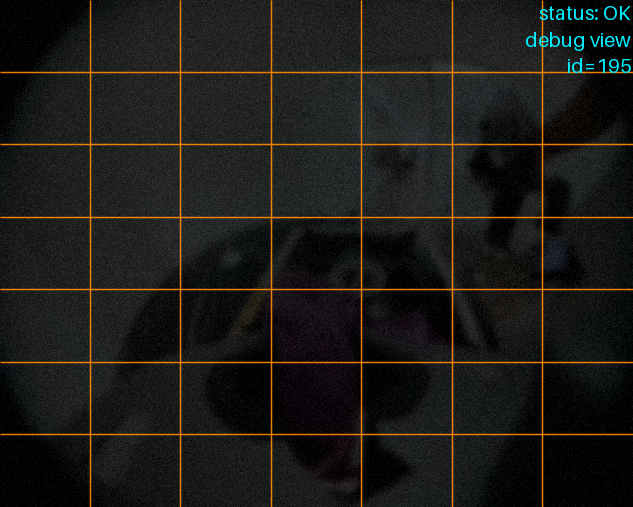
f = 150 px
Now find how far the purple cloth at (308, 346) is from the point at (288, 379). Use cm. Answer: Roughly 2.9 cm.
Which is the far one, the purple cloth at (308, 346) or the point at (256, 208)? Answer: The point at (256, 208).
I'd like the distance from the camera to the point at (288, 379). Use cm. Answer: Roughly 8.0 cm.
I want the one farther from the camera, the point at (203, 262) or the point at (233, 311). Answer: The point at (203, 262).
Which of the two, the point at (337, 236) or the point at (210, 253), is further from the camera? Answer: The point at (210, 253).
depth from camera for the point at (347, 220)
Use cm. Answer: Roughly 49.7 cm.
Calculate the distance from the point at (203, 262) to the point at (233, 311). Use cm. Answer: Roughly 25.3 cm.
